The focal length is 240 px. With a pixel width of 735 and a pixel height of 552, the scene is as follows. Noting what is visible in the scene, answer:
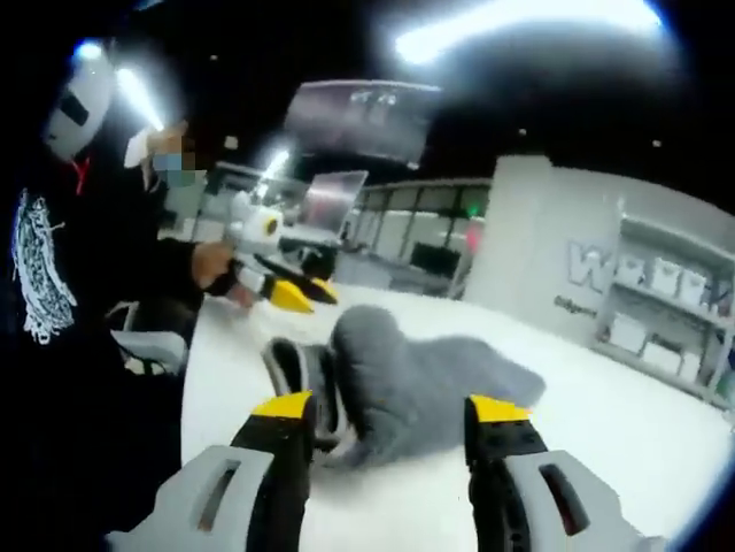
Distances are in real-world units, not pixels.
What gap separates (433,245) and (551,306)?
7.894 ft

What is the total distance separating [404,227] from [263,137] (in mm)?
3442

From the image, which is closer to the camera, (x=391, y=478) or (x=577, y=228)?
(x=391, y=478)

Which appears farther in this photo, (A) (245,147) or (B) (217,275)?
(A) (245,147)

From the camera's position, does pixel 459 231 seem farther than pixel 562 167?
Yes

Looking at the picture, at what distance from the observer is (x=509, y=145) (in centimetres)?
252.1

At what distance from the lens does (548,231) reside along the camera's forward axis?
7.480ft

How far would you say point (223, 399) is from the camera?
15.3cm

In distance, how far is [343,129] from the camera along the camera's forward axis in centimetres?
72.9

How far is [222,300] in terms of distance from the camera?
1.152 feet

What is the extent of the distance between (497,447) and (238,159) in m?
5.52

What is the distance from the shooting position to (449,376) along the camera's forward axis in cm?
25.0

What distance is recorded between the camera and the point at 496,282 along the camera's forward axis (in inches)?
102.22

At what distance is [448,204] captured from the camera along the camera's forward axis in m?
4.04

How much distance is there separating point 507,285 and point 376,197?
4.01 meters

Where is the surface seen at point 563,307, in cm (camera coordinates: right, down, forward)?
(193.4, 20.4, 209.1)

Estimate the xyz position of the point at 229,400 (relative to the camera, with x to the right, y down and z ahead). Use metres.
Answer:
(-0.126, 0.091, 0.154)

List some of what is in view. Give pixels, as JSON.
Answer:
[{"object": "towel", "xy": [414, 374]}, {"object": "chair", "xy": [144, 345]}]
